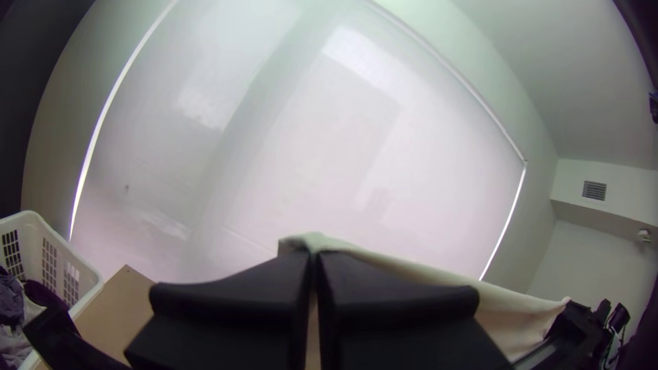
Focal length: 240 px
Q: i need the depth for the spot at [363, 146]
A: 77cm
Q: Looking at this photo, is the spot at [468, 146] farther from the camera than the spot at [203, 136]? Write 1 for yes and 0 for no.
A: 1
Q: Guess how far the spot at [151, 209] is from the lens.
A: 65cm
